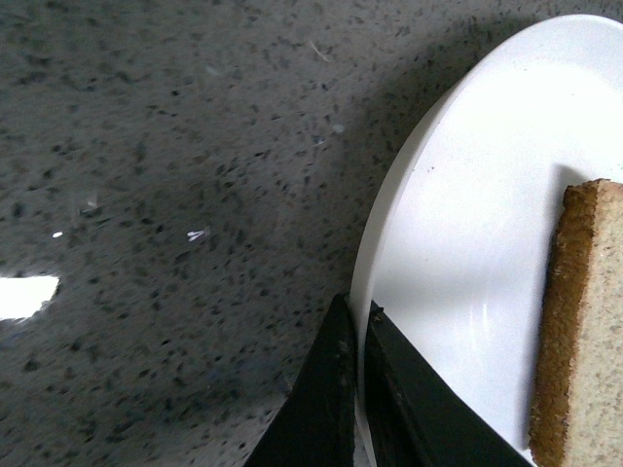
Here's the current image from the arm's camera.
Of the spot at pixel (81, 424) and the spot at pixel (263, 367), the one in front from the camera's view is the spot at pixel (81, 424).
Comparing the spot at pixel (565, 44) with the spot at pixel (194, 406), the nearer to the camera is the spot at pixel (194, 406).
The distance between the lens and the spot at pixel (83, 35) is 0.08 meters.
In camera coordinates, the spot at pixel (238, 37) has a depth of 0.09 meters.
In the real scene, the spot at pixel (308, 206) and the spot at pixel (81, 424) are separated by 0.07 meters, point to point.
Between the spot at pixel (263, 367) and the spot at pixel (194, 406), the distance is 0.02 meters.
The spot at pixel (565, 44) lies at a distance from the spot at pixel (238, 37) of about 0.10 meters.
